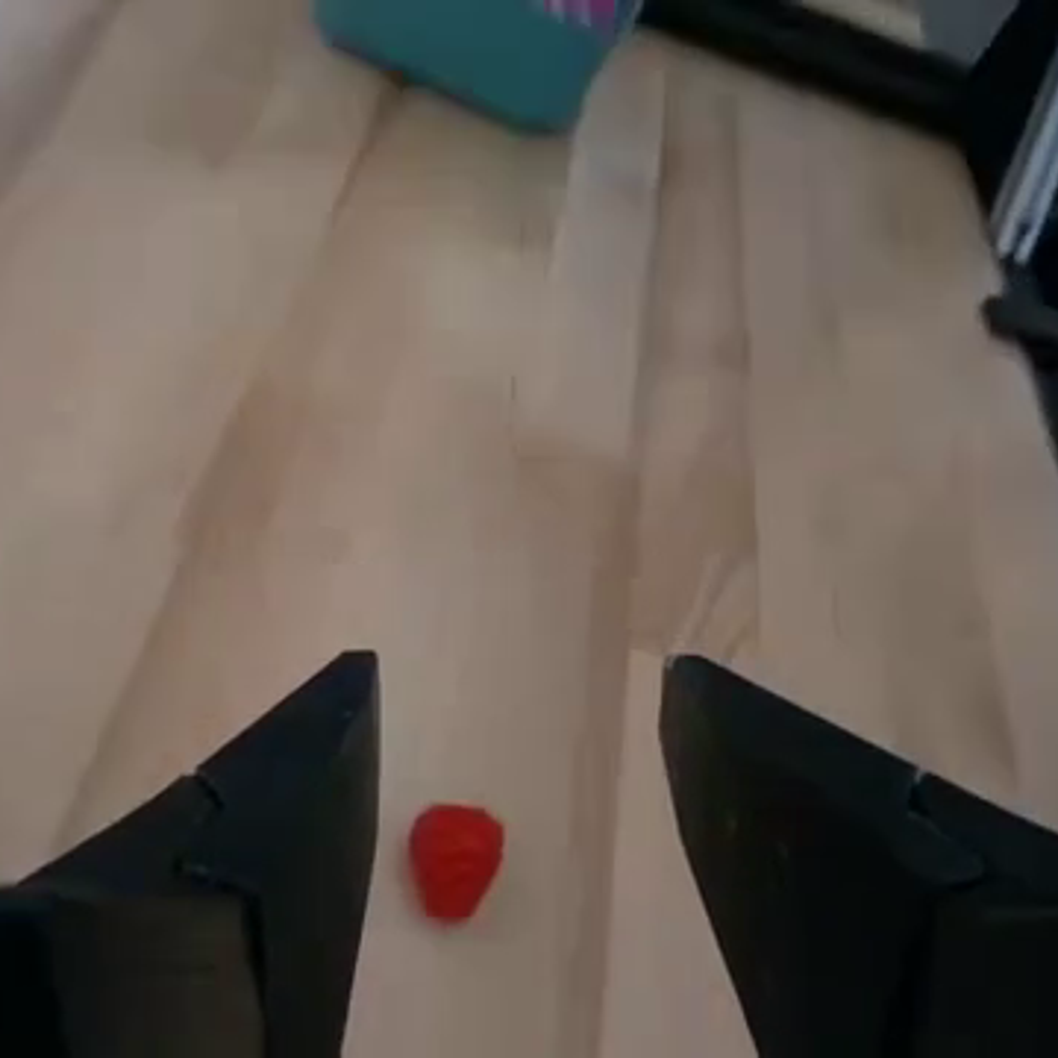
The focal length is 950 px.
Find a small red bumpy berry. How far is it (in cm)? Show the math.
Pixel: (456, 841)
Edge pixels: (456, 806), (456, 921)
Apparent size = 921 - 806 = 115 px
True size ≈ 2.8 cm
Depth = focal length · true size / apparent size = 950 · 2.8 / 115 = 23.1 cm
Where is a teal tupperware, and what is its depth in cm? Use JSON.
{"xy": [506, 57], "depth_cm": 43.1}
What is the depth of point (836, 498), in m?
0.37
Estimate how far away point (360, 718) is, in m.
0.09
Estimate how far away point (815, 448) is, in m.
0.38
